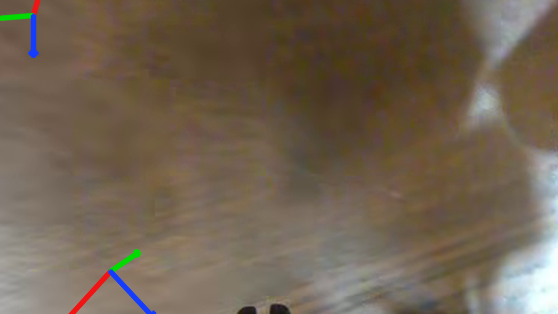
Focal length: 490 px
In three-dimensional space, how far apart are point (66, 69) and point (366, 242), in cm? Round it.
I get 8 cm.

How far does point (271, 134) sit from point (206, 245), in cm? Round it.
3 cm

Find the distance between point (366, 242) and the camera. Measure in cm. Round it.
Approximately 13 cm.

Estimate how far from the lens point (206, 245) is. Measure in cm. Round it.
Somewhere near 11 cm.

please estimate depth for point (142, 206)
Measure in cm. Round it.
Point (142, 206) sits about 10 cm away.

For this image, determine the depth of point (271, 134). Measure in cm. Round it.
Somewhere near 11 cm.

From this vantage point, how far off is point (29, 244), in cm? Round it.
Approximately 10 cm.

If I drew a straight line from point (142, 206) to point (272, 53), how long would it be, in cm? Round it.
Around 4 cm, point to point.

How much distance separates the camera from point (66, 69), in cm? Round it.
9 cm or so.

